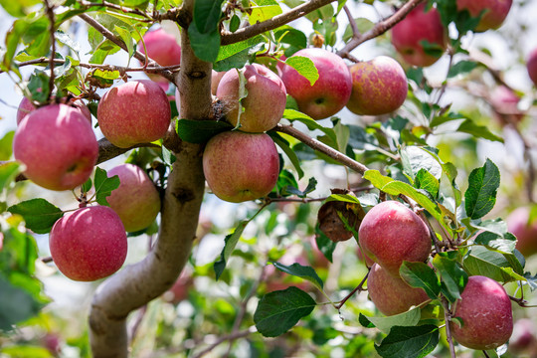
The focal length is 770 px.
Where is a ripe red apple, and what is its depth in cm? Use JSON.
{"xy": [56, 147], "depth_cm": 68.0}
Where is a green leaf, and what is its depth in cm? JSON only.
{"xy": [393, 320], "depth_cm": 81.3}
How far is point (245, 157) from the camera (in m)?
0.844
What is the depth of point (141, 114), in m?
0.810
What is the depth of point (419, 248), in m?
0.804
